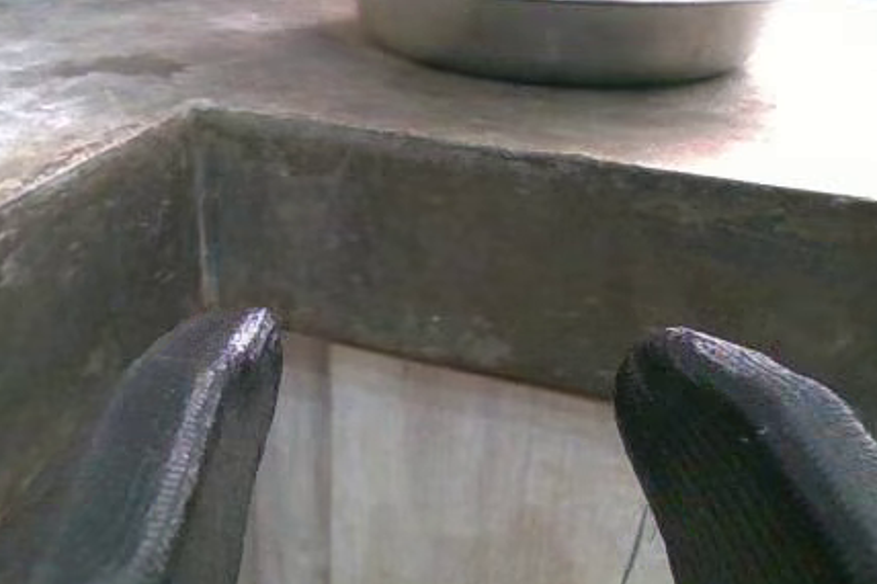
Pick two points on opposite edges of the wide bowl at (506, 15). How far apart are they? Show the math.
Actual size ≈ 14.5 cm
Edges: (360, 11), (761, 22)
Size in pixels = √((761 − 360)² + (22 − 11)²) = 401 px
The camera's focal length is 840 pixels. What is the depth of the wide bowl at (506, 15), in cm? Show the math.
Depth = focal length × actual size ÷ size in pixels = 840 × 14.5 ÷ 401 = 30.4 cm
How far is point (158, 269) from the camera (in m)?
0.26
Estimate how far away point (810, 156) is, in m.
0.24
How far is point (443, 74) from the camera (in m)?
0.30
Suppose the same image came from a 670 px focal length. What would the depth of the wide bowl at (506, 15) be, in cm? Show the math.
Depth = focal length × actual size ÷ size in pixels = 670 × 14.5 ÷ 401 = 24.2 cm
